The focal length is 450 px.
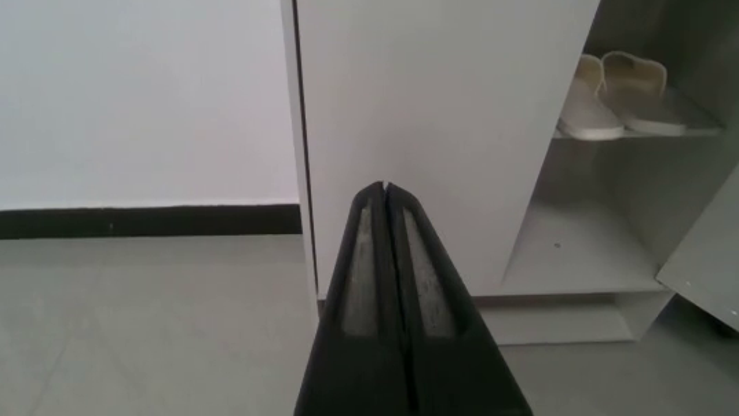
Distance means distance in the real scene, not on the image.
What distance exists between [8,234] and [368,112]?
781 millimetres

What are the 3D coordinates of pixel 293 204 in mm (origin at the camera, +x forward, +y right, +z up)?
(796, -136, 6)

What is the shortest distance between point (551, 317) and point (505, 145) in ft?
1.289

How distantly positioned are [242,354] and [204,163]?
0.314 m

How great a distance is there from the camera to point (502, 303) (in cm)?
73.4

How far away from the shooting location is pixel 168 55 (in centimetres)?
61.7

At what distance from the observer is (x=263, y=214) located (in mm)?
801

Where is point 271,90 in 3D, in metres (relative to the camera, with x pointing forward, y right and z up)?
(0.660, -0.145, 0.174)

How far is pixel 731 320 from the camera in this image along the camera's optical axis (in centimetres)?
56.5

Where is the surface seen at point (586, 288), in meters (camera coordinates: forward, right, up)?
(0.615, 0.291, -0.108)

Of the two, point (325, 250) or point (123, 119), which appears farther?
point (123, 119)

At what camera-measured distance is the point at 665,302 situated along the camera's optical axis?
630mm

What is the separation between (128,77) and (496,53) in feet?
1.712

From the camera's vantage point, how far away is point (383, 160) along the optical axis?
43.5cm

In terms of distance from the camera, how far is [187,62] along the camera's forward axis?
0.626m

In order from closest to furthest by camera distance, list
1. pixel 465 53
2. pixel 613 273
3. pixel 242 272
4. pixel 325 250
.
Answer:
pixel 465 53, pixel 325 250, pixel 613 273, pixel 242 272

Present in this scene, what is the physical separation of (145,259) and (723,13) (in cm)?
90.2

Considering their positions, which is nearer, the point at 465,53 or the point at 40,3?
the point at 465,53

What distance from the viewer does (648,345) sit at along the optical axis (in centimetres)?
72.1

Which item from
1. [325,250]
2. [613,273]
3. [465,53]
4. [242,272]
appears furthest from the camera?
[242,272]

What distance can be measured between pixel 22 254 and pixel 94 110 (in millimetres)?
342

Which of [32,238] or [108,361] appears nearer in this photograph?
[108,361]

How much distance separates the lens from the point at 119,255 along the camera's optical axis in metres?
0.791
